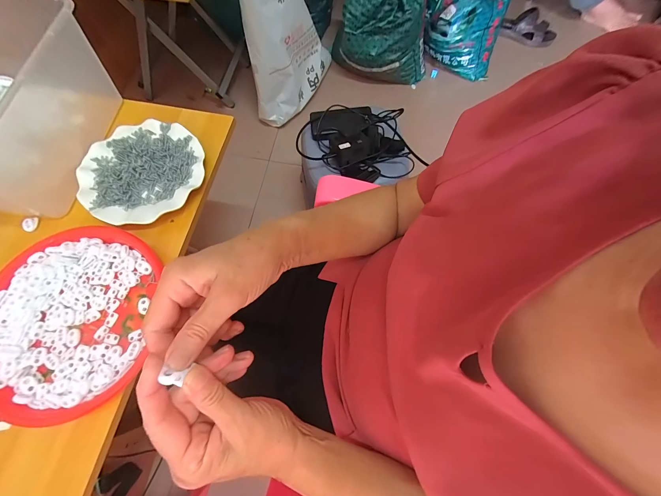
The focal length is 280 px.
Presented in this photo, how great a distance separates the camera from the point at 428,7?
0.903 metres

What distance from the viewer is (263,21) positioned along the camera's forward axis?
2.391 feet

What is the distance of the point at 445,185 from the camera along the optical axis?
9.75 inches

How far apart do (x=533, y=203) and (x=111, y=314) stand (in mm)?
484

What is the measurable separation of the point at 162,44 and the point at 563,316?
3.840 ft

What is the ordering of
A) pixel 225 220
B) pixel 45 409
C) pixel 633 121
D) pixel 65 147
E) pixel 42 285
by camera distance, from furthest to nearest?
pixel 225 220
pixel 65 147
pixel 42 285
pixel 45 409
pixel 633 121

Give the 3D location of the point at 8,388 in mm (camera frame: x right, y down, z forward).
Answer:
(-381, 166, 332)

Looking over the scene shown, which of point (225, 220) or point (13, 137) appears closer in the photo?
point (13, 137)

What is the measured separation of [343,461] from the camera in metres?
0.253

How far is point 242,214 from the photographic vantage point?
3.195 ft

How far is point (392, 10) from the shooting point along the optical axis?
2.889 ft

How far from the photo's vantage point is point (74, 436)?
1.159 feet

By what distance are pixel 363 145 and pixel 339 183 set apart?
10.00 inches

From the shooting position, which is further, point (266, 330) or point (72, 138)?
point (72, 138)

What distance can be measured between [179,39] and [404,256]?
46.16 inches

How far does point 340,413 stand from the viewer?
325 mm

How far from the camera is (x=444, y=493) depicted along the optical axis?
8.09 inches

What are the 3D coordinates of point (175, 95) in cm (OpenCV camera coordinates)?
(-59.3, -58.3, 107.2)

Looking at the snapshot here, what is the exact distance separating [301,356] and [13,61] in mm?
665

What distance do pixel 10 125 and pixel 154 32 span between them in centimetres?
57.9

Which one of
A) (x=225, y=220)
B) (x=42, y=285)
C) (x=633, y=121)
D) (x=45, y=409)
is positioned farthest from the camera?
(x=225, y=220)

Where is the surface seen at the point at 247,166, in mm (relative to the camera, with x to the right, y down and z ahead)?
(-300, -296, 1012)
